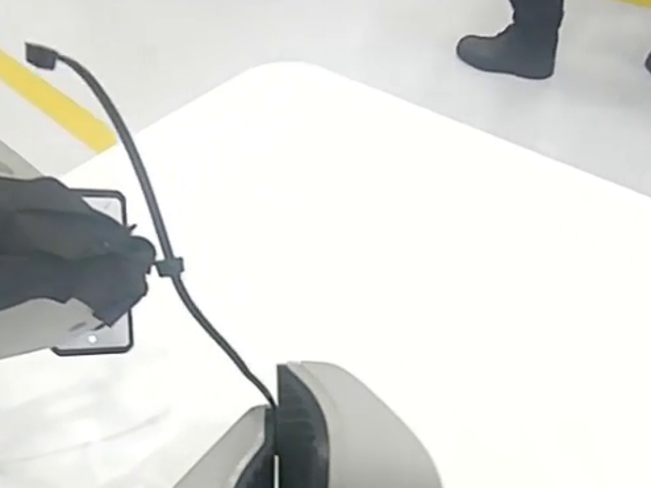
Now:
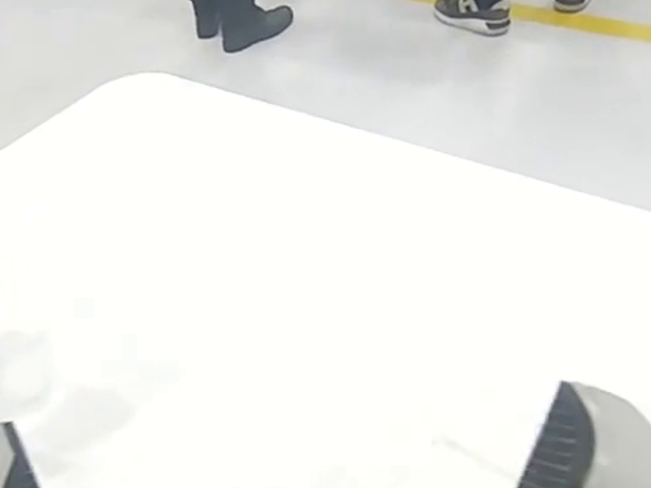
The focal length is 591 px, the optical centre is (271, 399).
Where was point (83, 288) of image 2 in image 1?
[210, 300]
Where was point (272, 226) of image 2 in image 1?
[423, 256]
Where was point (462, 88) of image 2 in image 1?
[605, 88]
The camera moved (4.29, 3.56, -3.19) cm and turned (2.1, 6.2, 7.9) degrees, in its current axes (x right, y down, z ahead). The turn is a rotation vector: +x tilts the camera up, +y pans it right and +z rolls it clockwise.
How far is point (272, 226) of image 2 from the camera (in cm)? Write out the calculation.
Match in image 1: (423, 256)
Lens distortion: small
With the camera's turn undone = (423, 256) rotated by (-2.1, -6.2, -7.9) degrees = (337, 267)
Shift in x = 337 - 272 = 65 px
Pixels from centre = 337 - 271 = 66 px
Depth = (focal length * move right - pixels from centre * move ahead) / shift = (591 * 4.29 - 66 * (-3.19)) / 65 = (2535.39 - (-210.54)) / 65 = 2745.93 / 65 = 42.2 cm
